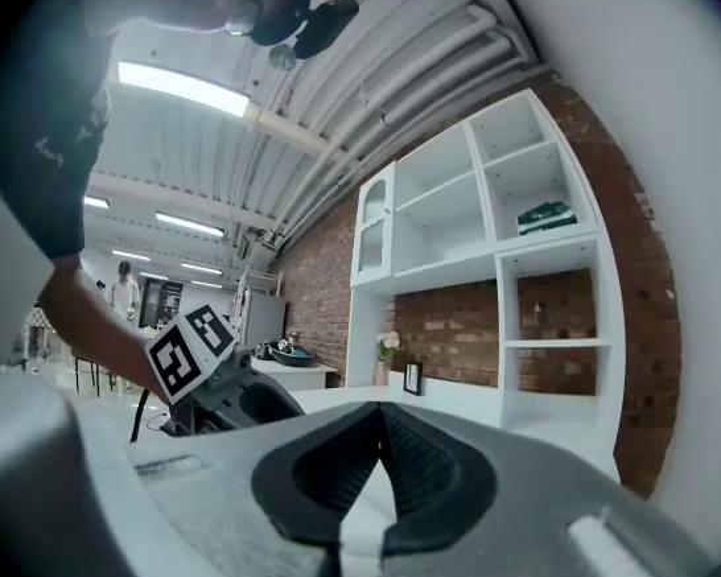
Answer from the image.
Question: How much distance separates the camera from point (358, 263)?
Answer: 1051 millimeters

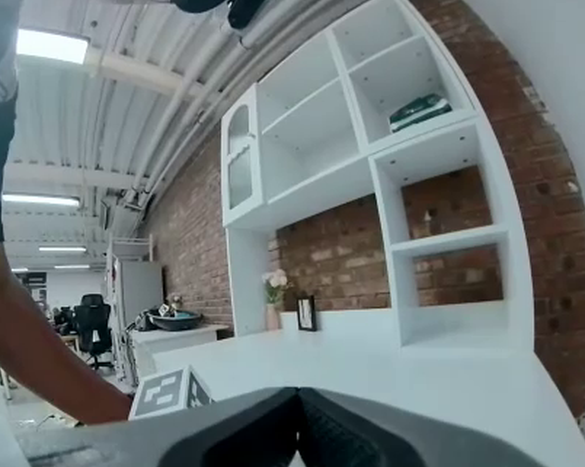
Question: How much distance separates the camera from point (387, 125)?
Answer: 796 millimeters

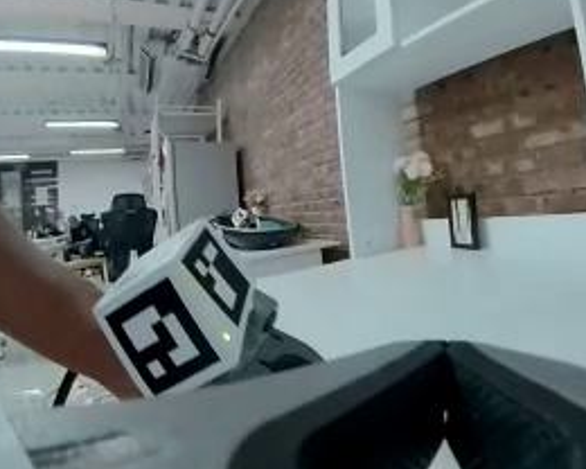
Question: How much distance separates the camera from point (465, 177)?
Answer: 939 millimeters

